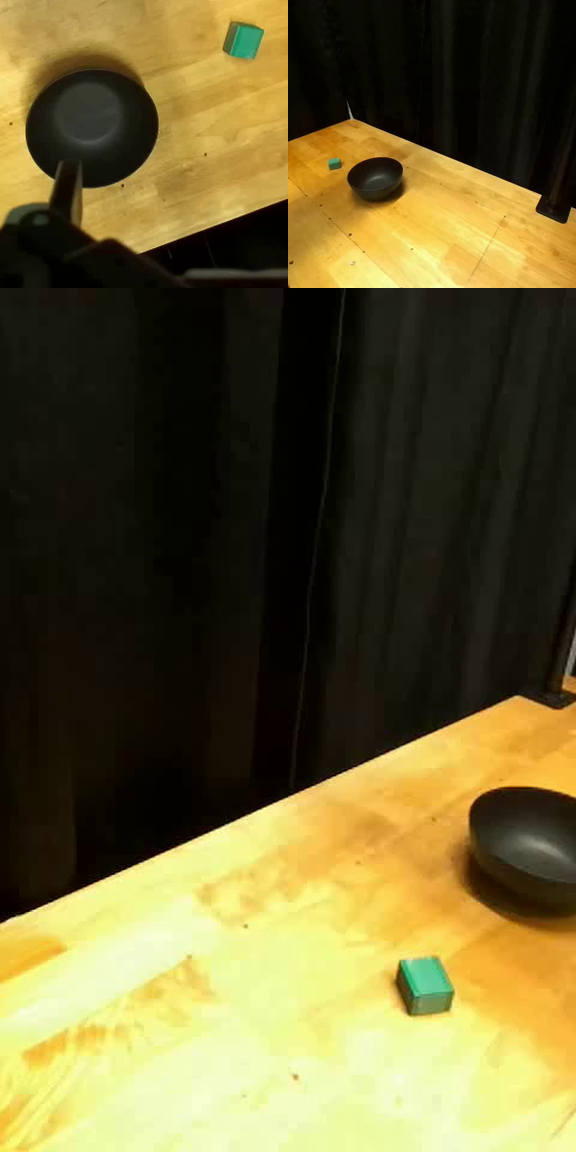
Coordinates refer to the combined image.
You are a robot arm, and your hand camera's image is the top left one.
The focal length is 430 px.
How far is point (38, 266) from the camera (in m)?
0.11
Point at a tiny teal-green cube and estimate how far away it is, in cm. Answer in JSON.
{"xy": [244, 41], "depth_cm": 56.4}
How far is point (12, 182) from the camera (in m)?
0.63
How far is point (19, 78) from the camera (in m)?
0.56
